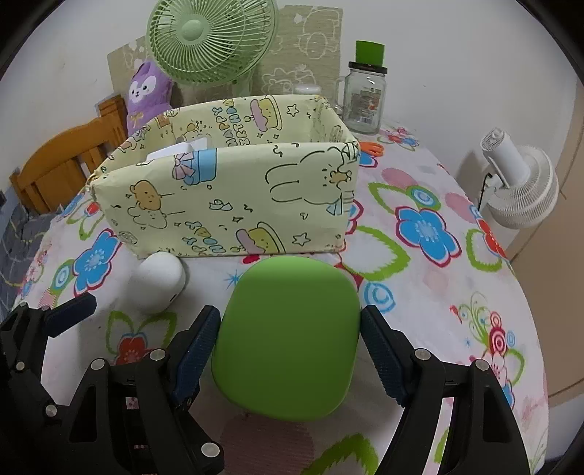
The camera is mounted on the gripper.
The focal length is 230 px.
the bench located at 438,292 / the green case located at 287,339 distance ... 13.8 cm
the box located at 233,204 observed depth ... 13.7 cm
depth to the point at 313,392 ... 9.1 cm
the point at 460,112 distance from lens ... 40.8 cm
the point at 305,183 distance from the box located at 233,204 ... 4.7 cm
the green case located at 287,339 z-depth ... 10.7 cm
